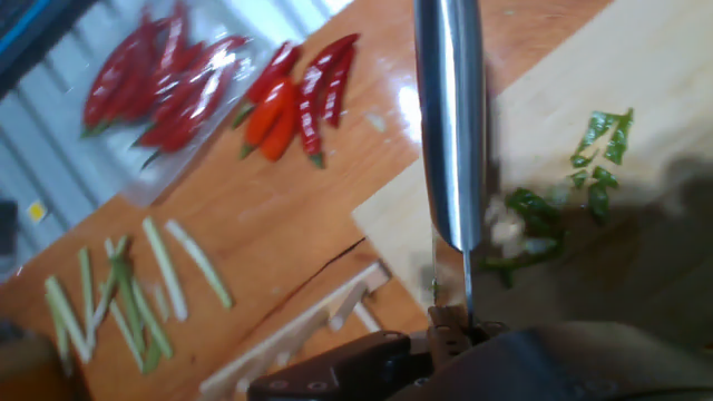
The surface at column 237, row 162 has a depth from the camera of 45.7cm.
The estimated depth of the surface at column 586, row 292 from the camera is 39.1cm.
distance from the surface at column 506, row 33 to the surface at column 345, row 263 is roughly 23.1cm
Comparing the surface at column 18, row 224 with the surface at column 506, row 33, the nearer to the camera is the surface at column 506, row 33.
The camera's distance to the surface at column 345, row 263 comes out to 44.8cm.
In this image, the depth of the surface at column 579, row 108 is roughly 37.6cm.
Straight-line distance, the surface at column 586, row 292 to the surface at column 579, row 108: 14.1cm.
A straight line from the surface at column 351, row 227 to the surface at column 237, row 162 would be 12.0cm long.
